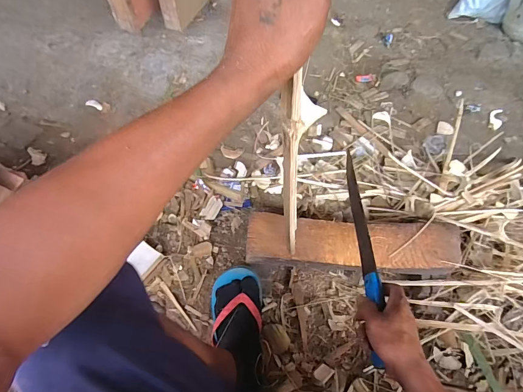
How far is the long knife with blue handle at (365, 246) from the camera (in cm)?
55.4
